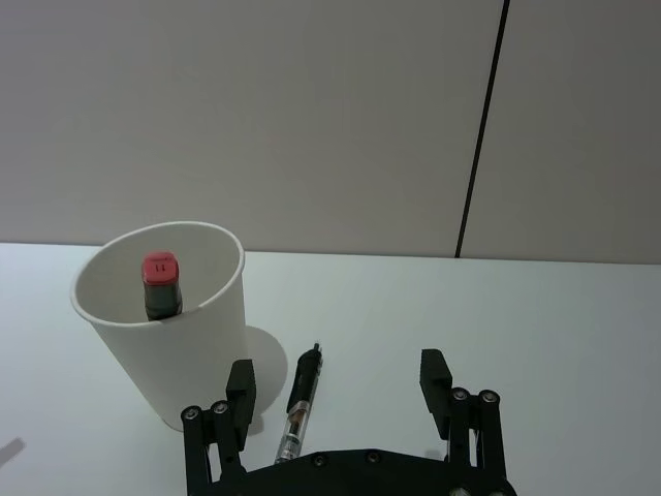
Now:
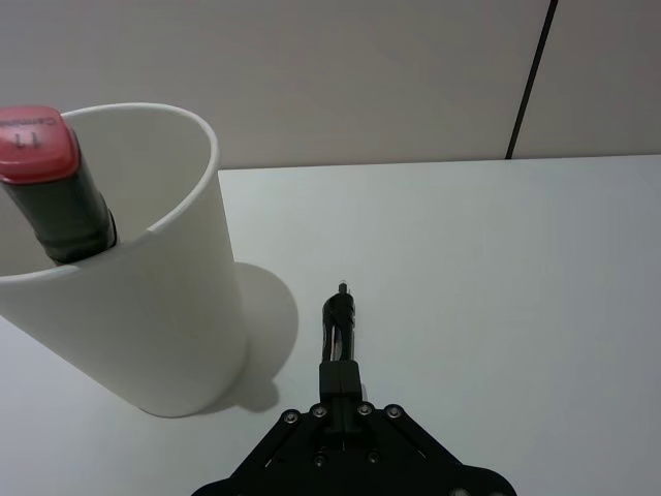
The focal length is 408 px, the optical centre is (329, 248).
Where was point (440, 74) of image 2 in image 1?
[401, 195]
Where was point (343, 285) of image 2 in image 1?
[316, 344]
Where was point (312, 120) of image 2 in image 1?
[307, 221]
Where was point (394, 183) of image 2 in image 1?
[365, 271]
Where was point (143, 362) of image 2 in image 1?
[178, 383]
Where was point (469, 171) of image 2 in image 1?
[423, 264]
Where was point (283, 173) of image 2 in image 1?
[283, 258]
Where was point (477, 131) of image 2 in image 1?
[431, 235]
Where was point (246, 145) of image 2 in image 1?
[257, 235]
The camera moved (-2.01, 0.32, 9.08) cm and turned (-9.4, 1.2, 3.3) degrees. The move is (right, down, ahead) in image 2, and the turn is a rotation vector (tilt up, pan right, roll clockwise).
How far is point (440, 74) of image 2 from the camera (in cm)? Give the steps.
Match in image 1: (401, 195)
Lens distortion: small
With the camera's turn undone = (401, 195) rotated by (9.4, -1.2, -3.3) degrees = (389, 121)
Disparity in x = 389 − 440 = -51 px
Pixels from centre = 389 − 329 = 60 px
Depth = (focal length × move right − pixels from centre × move ahead) ÷ disparity = (408 × (-2.01) − 60 × 9.08) ÷ (-51) = (-820.08 − 544.8) ÷ (-51) = -1364.88 ÷ (-51) = 26.8 cm
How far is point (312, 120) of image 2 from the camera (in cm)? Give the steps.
Match in image 1: (307, 221)
Lens distortion: small
With the camera's turn undone = (307, 221) rotated by (9.4, -1.2, -3.3) degrees = (294, 154)
Disparity in y = 154 − 120 = 34 px
Pixels from centre = 154 − 248 = -94 px
Depth = (focal length × move down − pixels from centre × move ahead) ÷ disparity = (408 × 0.32 − (-94) × 9.08) ÷ 34 = (130.56 − (-853.52)) ÷ 34 = 984.08 ÷ 34 = 28.9 cm
